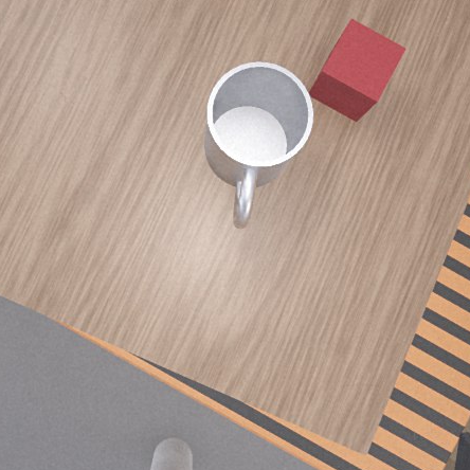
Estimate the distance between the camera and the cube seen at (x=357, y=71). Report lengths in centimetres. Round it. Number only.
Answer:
34
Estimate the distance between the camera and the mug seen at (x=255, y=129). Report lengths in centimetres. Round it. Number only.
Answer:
38
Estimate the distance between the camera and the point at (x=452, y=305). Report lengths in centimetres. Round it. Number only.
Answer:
38
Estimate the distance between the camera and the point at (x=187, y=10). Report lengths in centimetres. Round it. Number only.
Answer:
39
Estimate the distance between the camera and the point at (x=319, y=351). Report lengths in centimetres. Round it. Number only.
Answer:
37
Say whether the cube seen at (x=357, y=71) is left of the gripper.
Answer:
Nope.
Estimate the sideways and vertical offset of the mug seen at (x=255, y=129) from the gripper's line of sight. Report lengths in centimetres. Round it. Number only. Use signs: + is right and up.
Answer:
+4, +6
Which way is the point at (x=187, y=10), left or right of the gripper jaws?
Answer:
left
